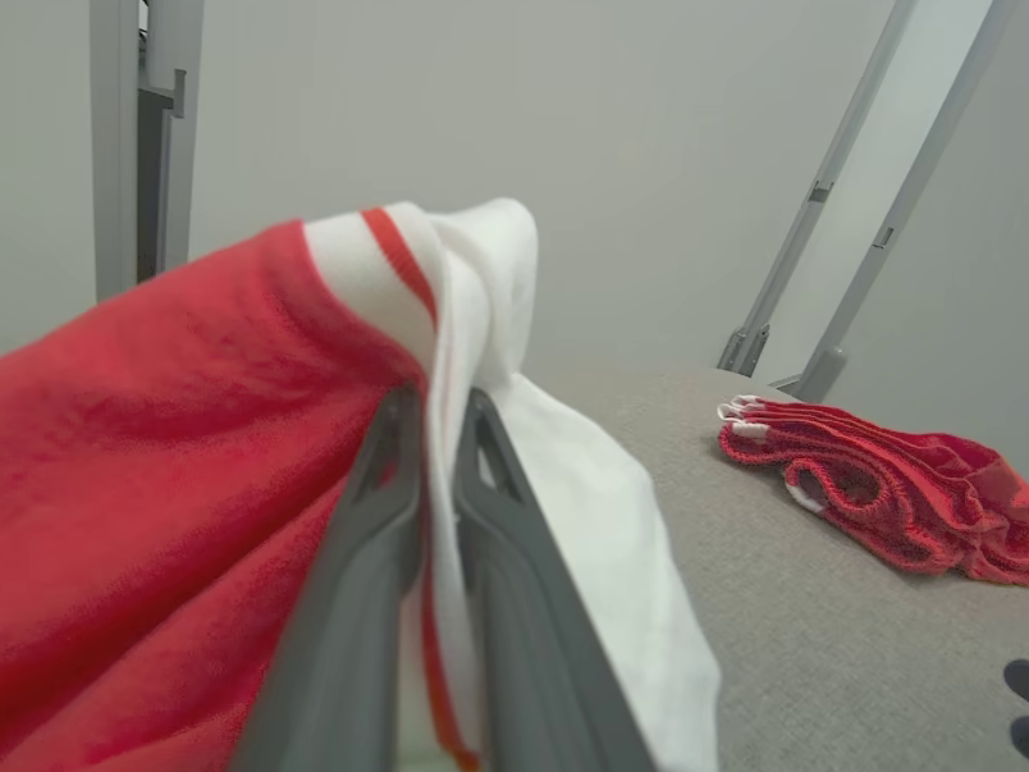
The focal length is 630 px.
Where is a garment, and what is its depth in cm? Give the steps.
Position in the image: (922, 494)
Opposite edges: (877, 554), (906, 433)
Apparent span = √((906 - 877)² + (554 - 433)²) = 124 px
Physical span ≈ 6.9 cm
Distance = focal length × physical span / apparent span = 630 × 6.9 / 124 = 35.1 cm
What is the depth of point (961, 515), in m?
0.322
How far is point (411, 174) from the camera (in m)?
0.599
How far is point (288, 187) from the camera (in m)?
0.542
